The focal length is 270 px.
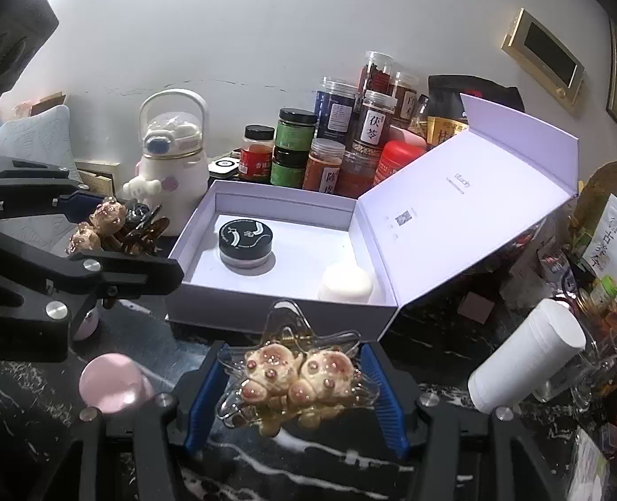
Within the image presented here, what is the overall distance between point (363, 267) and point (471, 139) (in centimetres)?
24.9

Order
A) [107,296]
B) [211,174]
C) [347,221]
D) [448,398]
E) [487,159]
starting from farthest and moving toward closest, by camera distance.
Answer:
[211,174], [347,221], [487,159], [448,398], [107,296]

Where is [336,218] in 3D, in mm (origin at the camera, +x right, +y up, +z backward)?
(46, 52, -435)

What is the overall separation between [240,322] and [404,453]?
210 millimetres

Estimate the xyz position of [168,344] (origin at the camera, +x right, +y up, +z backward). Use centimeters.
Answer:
(-13.3, -8.8, -22.3)

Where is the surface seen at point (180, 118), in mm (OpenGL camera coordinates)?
(-153, 166, -280)

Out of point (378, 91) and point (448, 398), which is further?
point (378, 91)

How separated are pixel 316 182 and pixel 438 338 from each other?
1.051 ft

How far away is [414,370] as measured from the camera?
0.830 feet

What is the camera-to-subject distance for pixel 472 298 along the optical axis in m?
0.327

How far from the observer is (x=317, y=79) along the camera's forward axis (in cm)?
52.8

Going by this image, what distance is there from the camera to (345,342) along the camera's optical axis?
101 millimetres

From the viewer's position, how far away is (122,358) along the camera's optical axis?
152 millimetres

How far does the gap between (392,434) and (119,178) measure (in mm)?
1067

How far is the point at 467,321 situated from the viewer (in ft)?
1.084

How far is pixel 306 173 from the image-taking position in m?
0.480

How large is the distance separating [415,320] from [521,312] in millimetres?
157

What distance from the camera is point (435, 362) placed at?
266 mm

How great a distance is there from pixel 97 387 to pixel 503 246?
1.121 ft

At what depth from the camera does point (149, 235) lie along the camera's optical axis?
118 mm

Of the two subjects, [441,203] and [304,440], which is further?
[441,203]

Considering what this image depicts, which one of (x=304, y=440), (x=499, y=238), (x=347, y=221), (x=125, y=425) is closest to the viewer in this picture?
(x=125, y=425)

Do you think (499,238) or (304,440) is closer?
(304,440)
